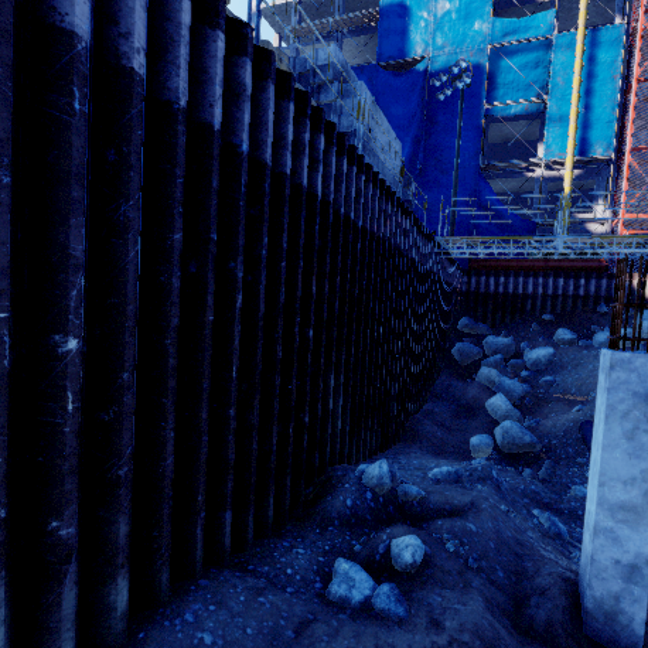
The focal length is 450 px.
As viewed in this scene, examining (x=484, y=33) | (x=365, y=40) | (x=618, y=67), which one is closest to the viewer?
(x=618, y=67)

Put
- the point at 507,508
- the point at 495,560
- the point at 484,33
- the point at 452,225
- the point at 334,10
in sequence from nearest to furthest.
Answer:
the point at 495,560 → the point at 507,508 → the point at 452,225 → the point at 484,33 → the point at 334,10

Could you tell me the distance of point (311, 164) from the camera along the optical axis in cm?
663

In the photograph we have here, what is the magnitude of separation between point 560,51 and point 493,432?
27.9 m

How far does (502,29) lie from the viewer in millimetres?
31676

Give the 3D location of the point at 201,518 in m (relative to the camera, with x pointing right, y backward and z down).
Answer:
(-1.24, -4.51, 1.98)

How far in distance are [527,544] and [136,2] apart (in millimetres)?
8286

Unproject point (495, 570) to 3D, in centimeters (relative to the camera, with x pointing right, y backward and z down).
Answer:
(237, -612, 341)

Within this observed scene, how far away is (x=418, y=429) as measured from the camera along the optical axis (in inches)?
548

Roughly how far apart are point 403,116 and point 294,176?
3134 cm

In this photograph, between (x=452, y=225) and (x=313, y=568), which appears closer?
(x=313, y=568)

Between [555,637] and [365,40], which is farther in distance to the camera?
[365,40]

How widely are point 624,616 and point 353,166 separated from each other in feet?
24.4

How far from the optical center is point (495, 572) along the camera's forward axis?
609 centimetres

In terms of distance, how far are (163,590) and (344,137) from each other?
267 inches

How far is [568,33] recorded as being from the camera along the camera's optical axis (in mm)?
30163

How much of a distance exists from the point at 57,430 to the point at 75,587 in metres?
1.19

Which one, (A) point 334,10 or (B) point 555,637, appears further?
(A) point 334,10

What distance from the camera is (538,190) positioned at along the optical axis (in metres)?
32.3

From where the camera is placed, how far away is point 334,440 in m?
8.14

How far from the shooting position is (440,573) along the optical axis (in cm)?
547

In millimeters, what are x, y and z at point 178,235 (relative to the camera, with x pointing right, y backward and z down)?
(-1269, -3993, -767)

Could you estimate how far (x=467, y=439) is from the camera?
14827mm
